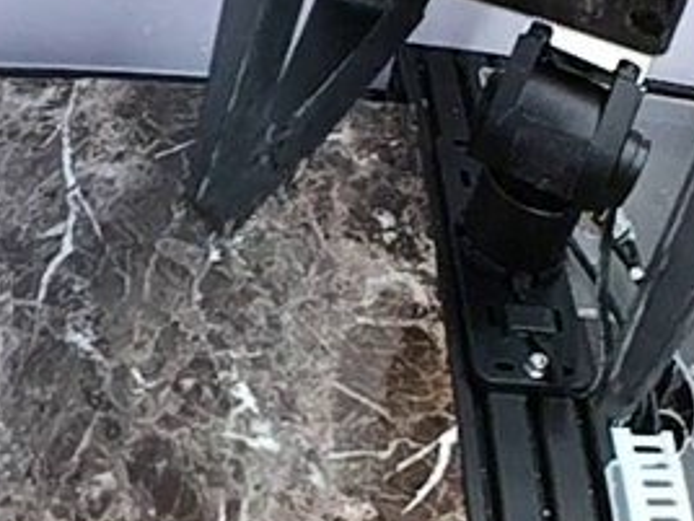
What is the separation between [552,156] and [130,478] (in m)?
0.254

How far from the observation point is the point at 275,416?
0.436 metres

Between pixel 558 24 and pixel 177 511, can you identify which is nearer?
pixel 558 24

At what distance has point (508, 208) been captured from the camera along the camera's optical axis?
47.5cm

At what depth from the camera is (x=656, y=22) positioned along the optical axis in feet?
0.505

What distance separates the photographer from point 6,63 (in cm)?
65.8

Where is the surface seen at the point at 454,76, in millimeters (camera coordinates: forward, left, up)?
(659, -82, 138)

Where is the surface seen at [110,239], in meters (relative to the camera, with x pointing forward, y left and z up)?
(0.496, 0.135, 0.013)

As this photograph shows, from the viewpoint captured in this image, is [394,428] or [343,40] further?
[394,428]

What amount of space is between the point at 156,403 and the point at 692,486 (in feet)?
0.945

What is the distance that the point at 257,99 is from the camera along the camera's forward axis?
0.135 m

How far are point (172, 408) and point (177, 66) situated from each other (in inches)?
13.27

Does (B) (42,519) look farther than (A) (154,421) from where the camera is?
No

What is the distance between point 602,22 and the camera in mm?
160

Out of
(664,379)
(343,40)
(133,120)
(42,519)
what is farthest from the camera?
(133,120)

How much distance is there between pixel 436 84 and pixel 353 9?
0.492m

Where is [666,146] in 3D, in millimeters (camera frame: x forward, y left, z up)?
(649, -245, 89)

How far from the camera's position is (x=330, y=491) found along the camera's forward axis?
413mm

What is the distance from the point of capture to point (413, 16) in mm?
176

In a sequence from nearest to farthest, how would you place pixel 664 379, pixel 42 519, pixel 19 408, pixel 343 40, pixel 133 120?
pixel 343 40 < pixel 42 519 < pixel 19 408 < pixel 664 379 < pixel 133 120

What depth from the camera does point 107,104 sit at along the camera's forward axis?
0.577 metres

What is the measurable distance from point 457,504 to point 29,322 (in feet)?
0.786

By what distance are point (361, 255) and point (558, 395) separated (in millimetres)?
139
